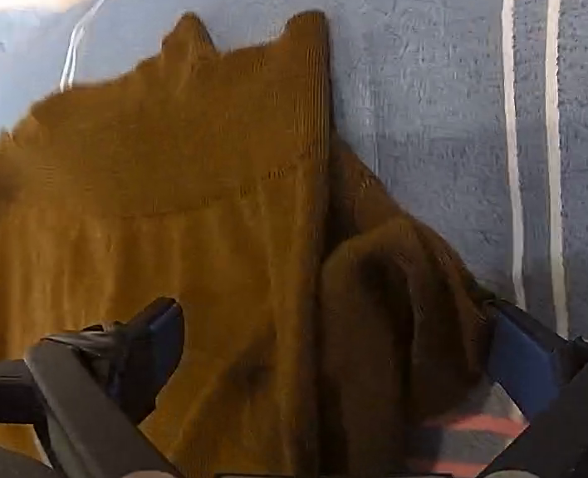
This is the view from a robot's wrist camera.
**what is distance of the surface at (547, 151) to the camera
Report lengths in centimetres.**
roughly 13.8 centimetres

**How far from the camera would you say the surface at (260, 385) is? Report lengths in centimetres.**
roughly 17.3 centimetres

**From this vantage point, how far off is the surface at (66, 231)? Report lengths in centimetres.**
roughly 27.4 centimetres

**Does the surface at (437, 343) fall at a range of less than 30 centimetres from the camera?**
yes

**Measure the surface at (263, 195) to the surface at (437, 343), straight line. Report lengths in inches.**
roughly 3.2 inches

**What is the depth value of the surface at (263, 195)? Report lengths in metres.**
roughly 0.197 metres

